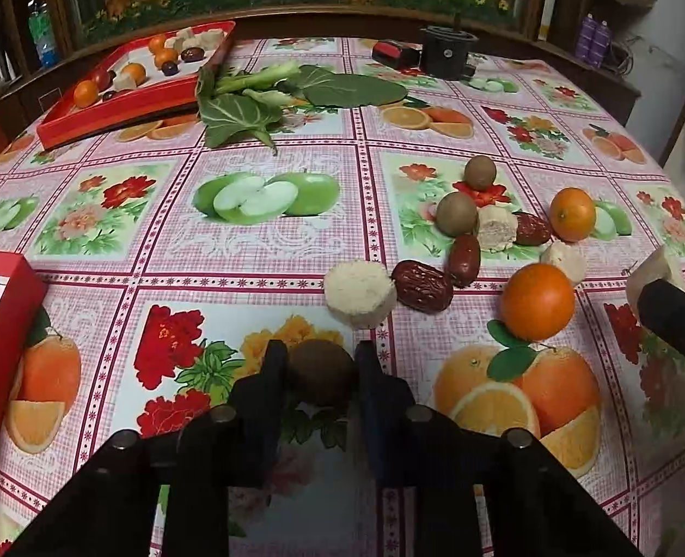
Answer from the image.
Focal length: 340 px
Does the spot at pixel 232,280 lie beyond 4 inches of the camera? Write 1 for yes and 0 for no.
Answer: 1
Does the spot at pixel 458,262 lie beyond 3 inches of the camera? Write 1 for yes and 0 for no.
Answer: 1
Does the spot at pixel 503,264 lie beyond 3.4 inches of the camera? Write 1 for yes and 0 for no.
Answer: 1
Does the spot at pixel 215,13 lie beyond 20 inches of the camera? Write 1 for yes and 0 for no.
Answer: 1
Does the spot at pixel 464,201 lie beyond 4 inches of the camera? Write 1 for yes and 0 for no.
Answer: 1
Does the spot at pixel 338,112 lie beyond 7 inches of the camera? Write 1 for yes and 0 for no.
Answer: 1
